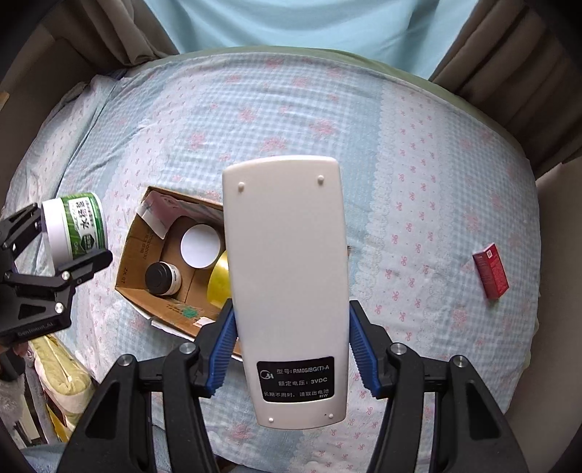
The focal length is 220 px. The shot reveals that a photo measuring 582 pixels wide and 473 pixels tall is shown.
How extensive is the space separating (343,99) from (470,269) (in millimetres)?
459

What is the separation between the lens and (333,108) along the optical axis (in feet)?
1.352

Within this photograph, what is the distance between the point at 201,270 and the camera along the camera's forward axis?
36.7 cm

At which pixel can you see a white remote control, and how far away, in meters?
(287, 276), 0.098 meters

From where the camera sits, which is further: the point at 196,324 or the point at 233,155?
the point at 233,155

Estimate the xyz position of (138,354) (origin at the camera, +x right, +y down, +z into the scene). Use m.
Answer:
(-0.314, 0.216, 0.341)

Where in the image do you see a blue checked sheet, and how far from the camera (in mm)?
(291, 120), 410 mm

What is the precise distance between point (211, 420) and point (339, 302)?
0.411m

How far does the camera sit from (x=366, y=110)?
16.07 inches

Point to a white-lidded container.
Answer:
(201, 245)

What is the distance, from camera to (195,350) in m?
0.071

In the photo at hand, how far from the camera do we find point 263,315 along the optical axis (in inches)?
3.86

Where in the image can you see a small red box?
(490,271)

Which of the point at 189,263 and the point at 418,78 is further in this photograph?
the point at 418,78

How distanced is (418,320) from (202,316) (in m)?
0.365

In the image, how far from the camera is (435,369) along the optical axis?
63 millimetres

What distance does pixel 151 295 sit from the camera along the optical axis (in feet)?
1.034

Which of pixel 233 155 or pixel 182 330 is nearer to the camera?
pixel 182 330

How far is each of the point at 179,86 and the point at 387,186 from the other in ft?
2.021

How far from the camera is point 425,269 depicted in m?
0.351

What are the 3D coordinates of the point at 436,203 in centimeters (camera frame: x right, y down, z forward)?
(28.5, -8.9, 36.6)
